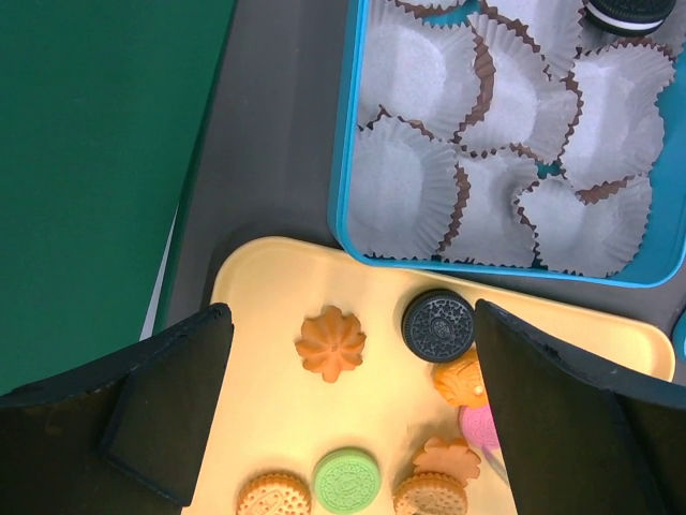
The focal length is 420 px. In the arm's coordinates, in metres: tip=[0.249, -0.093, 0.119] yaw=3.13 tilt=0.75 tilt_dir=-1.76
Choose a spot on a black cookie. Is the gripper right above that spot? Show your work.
Black cookie: at (436, 327)
Going straight down, the gripper lands at: (325, 267)
Error right in the image ≈ 0.065 m
Error up in the image ≈ -0.037 m
Image right, in the arm's axes = (cos(yaw), sin(yaw)) = (cos(3.13), sin(3.13)) = (-1.000, 0.012)
Image up, in the arm's axes = (-sin(yaw), cos(yaw)) = (-0.012, -1.000)
Move = error right * image right + error up * image up = 0.065 * (-1.000, 0.012) + (-0.037) * (-0.012, -1.000) = (-0.065, 0.038) m
New position = tip + move = (0.249, -0.093) + (-0.065, 0.038) = (0.184, -0.055) m
Distance to move = sqrt((-0.065)^2 + 0.038^2) = 0.075 m
Lined up (within 0.02 m)? 0.075 >= 0.02, so no
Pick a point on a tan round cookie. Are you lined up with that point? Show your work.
Tan round cookie: at (427, 494)
Going straight down, the gripper lands at: (325, 267)
Error right in the image ≈ 0.061 m
Error up in the image ≈ -0.146 m
Image right, in the arm's axes = (cos(yaw), sin(yaw)) = (cos(3.13), sin(3.13)) = (-1.000, 0.012)
Image up, in the arm's axes = (-sin(yaw), cos(yaw)) = (-0.012, -1.000)
Move = error right * image right + error up * image up = 0.061 * (-1.000, 0.012) + (-0.146) * (-0.012, -1.000) = (-0.059, 0.147) m
New position = tip + move = (0.249, -0.093) + (-0.059, 0.147) = (0.190, 0.054) m
Distance to move = sqrt((-0.059)^2 + 0.147^2) = 0.158 m
Lined up (within 0.02 m)? 0.158 >= 0.02, so no
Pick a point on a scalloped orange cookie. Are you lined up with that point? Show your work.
Scalloped orange cookie: at (282, 494)
Going straight down, the gripper lands at: (325, 267)
Error right in the image ≈ -0.030 m
Error up in the image ≈ -0.143 m
Image right, in the arm's axes = (cos(yaw), sin(yaw)) = (cos(3.13), sin(3.13)) = (-1.000, 0.012)
Image up, in the arm's axes = (-sin(yaw), cos(yaw)) = (-0.012, -1.000)
Move = error right * image right + error up * image up = -0.030 * (-1.000, 0.012) + (-0.143) * (-0.012, -1.000) = (0.032, 0.143) m
New position = tip + move = (0.249, -0.093) + (0.032, 0.143) = (0.281, 0.050) m
Distance to move = sqrt(0.032^2 + 0.143^2) = 0.147 m
Lined up (within 0.02 m)? 0.147 >= 0.02, so no
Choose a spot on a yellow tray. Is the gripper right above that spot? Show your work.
Yellow tray: at (280, 417)
Going straight down, the gripper lands at: (325, 267)
Error right in the image ≈ -0.030 m
Error up in the image ≈ -0.096 m
Image right, in the arm's axes = (cos(yaw), sin(yaw)) = (cos(3.13), sin(3.13)) = (-1.000, 0.012)
Image up, in the arm's axes = (-sin(yaw), cos(yaw)) = (-0.012, -1.000)
Move = error right * image right + error up * image up = -0.030 * (-1.000, 0.012) + (-0.096) * (-0.012, -1.000) = (0.031, 0.096) m
New position = tip + move = (0.249, -0.093) + (0.031, 0.096) = (0.280, 0.003) m
Distance to move = sqrt(0.031^2 + 0.096^2) = 0.101 m
Lined up (within 0.02 m)? 0.101 >= 0.02, so no
